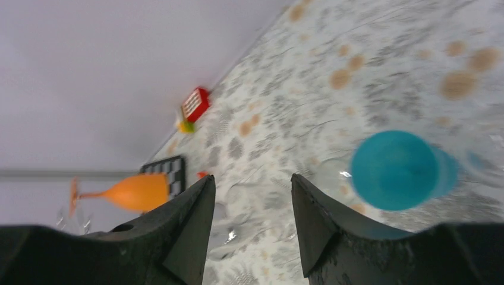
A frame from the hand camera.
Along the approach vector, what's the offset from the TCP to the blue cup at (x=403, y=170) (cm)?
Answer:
6.0 centimeters.
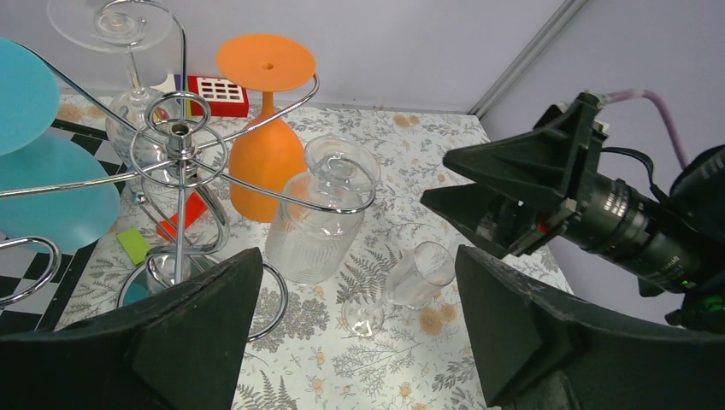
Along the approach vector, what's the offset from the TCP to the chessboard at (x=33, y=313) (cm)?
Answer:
8.4 centimeters.
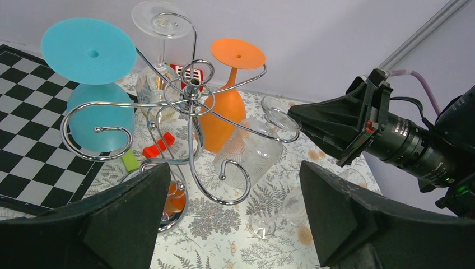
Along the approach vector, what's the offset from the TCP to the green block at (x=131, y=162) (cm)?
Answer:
20.5 centimeters.
